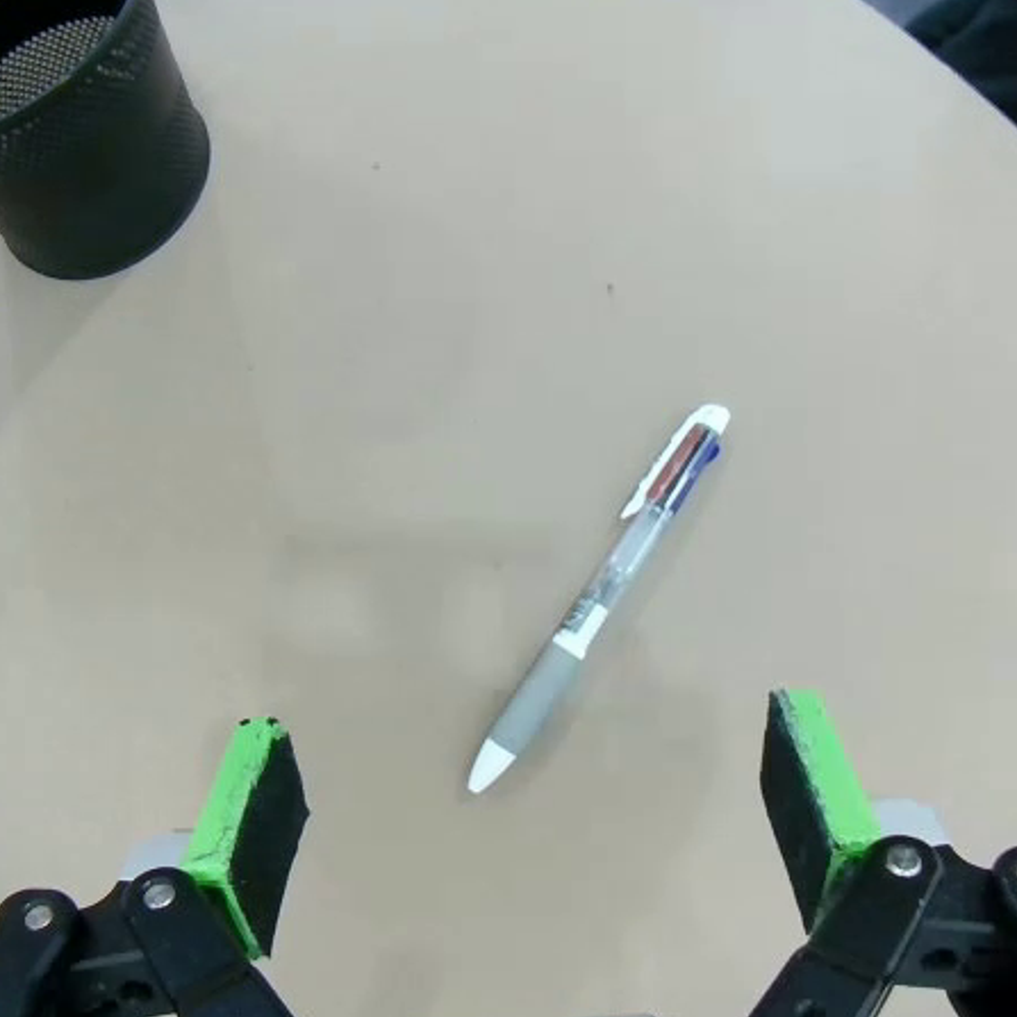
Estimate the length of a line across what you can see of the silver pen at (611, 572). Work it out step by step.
True size: about 14.1 cm
Endpoints: (473, 793), (717, 406)
Apparent size = sqrt((717 - 473)^2 + (793 - 406)^2) = 457 px
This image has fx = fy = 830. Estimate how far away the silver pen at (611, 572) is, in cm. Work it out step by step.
Distance = focal length * true size / apparent size = 830 * 14.1 / 457 = 25.6 cm
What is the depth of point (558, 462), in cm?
25.3
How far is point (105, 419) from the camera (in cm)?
23.5
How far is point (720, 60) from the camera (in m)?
0.276
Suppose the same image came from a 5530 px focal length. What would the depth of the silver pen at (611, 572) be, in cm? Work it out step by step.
Distance = focal length * true size / apparent size = 5530 * 14.1 / 457 = 170.6 cm
